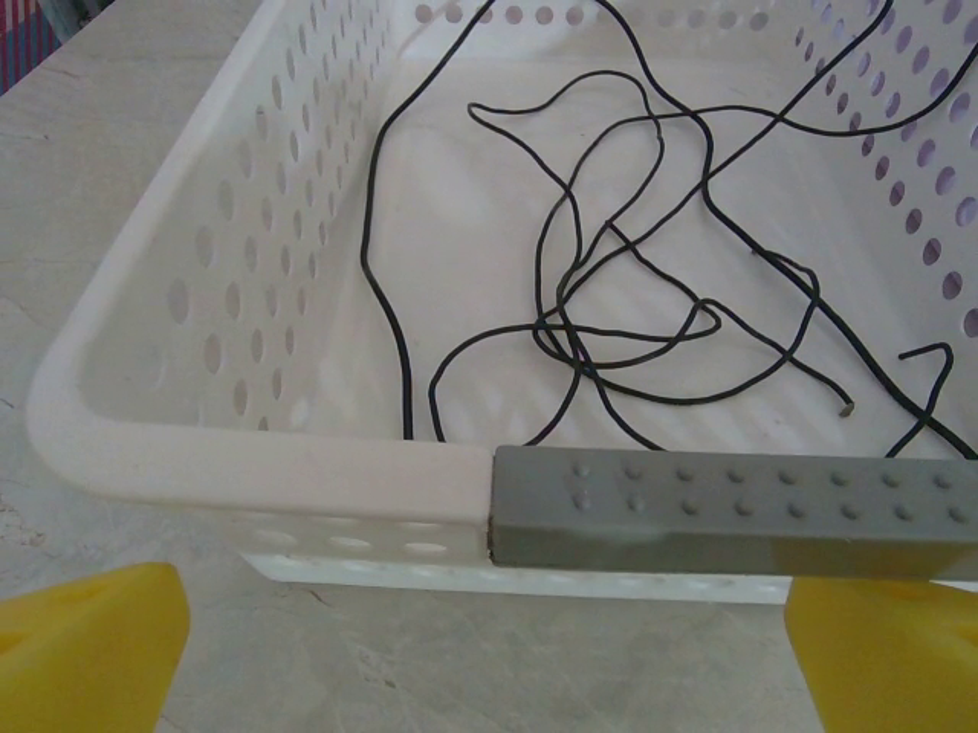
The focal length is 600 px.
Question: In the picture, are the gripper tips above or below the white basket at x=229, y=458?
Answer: Below.

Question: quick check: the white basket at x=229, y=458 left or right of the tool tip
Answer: Left.

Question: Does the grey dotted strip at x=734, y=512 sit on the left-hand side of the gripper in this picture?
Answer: no

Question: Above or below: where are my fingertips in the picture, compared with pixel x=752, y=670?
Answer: Above.

